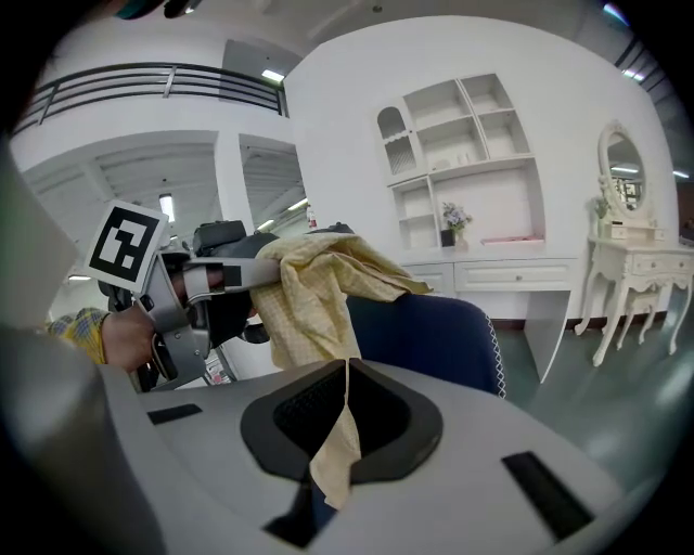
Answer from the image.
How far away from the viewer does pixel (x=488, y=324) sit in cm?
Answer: 17.4 centimeters
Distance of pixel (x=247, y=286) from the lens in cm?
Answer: 14.5 centimeters
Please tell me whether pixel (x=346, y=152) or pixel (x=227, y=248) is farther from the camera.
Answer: pixel (x=346, y=152)
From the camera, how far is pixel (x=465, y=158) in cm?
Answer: 75.7 centimeters
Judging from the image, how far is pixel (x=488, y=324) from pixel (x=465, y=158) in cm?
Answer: 114.1 centimeters
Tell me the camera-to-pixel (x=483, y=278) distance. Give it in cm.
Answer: 60.6 centimeters
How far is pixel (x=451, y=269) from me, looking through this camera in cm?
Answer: 68.6 centimeters
